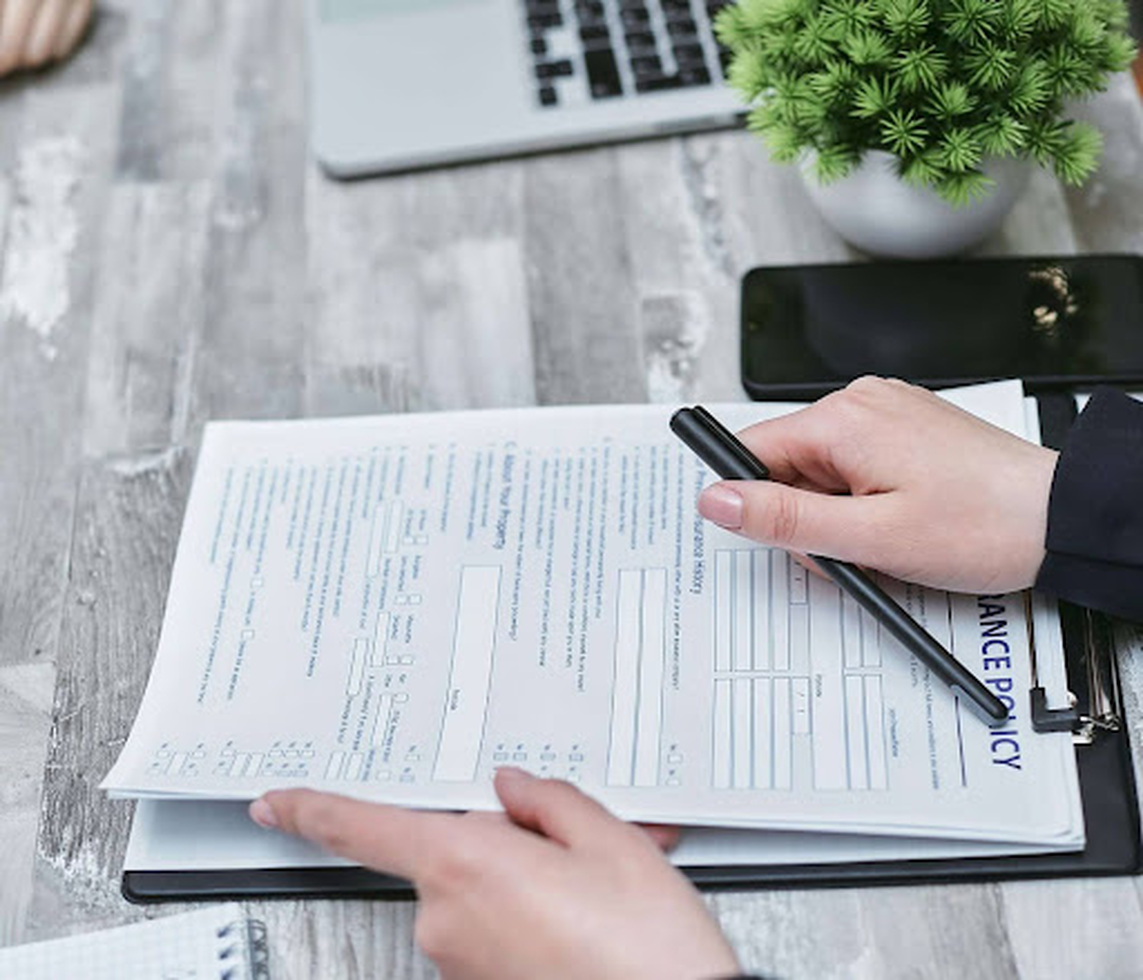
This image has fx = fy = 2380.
What's your best estimate of how long the black pen seen at (840, 572) is?
around 0.138 m
How big is the white paper form seen at (561, 641) along its longest side?
around 0.284 m
What's the depth of the white paper form seen at (561, 641) in this frame?
around 0.740 m
How far away from the viewer does the black pen seen at (840, 572) sit?
around 0.733 m
